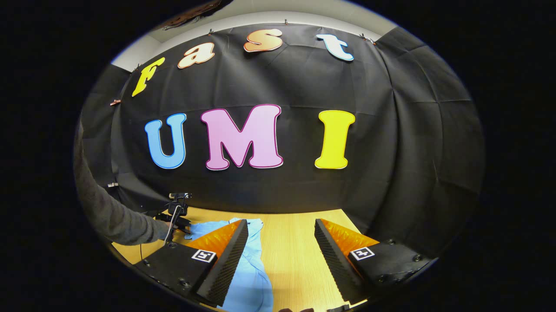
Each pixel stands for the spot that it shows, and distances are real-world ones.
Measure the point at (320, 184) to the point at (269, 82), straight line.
It comes to 56.6 cm.
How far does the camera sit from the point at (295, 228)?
Depth: 54.9 cm.
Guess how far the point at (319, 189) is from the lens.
I'd estimate 62.1 cm.
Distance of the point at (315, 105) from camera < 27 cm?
no
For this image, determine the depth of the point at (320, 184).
Depth: 61.4 cm.
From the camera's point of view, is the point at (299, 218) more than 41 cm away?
yes
